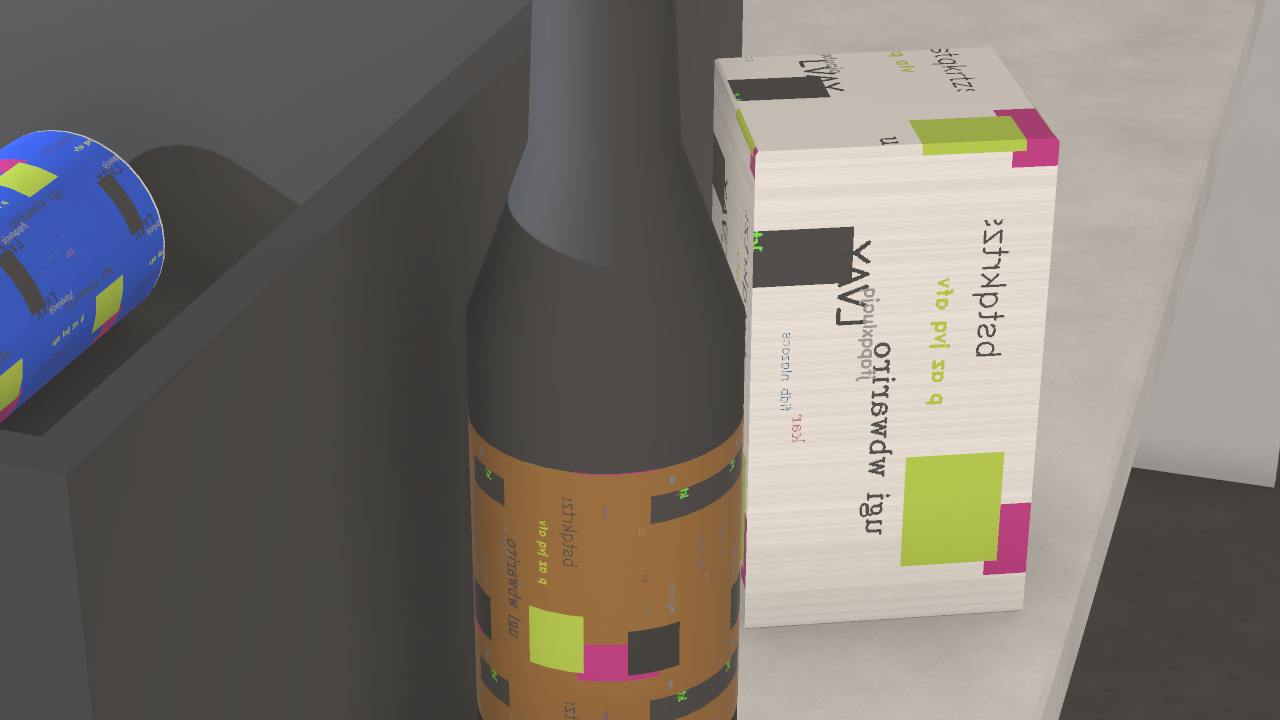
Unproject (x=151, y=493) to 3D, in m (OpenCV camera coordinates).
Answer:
(-0.086, 0.024, 0.463)

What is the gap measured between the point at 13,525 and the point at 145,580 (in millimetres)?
33

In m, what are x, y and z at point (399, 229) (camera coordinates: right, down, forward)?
(-0.051, -0.028, 0.556)

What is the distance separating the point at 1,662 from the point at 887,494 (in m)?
0.294

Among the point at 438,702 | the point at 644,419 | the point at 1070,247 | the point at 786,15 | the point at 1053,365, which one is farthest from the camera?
the point at 786,15

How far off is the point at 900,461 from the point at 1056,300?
0.220 metres

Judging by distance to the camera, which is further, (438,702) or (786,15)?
(786,15)

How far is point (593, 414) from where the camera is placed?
0.539 metres

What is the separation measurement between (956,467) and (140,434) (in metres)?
0.289

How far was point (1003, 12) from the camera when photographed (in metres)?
1.150

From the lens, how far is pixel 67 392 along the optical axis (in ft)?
2.691

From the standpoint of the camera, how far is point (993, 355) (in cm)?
67.5

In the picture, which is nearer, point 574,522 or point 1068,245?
point 574,522

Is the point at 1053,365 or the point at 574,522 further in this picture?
the point at 1053,365

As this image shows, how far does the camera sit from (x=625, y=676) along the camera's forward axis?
568 mm

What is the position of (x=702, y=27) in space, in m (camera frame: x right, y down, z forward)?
(0.018, -0.096, 0.755)

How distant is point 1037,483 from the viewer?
0.776m

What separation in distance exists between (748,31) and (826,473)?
1.558ft

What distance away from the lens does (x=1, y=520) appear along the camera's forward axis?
441 mm

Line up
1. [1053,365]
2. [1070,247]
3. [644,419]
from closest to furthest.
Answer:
1. [644,419]
2. [1053,365]
3. [1070,247]

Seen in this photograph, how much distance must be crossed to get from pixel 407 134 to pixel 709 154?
227mm

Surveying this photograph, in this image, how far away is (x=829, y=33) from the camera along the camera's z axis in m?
1.126

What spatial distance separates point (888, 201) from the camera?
2.138 ft
